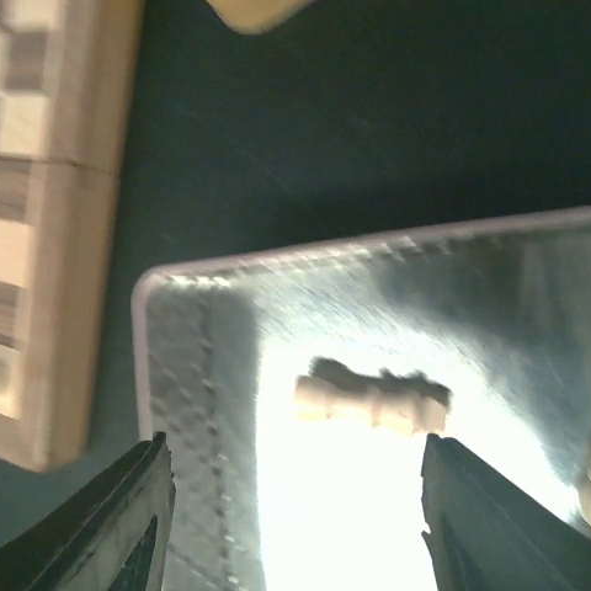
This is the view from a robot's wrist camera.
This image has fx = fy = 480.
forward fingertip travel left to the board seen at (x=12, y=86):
169 mm
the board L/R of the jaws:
left
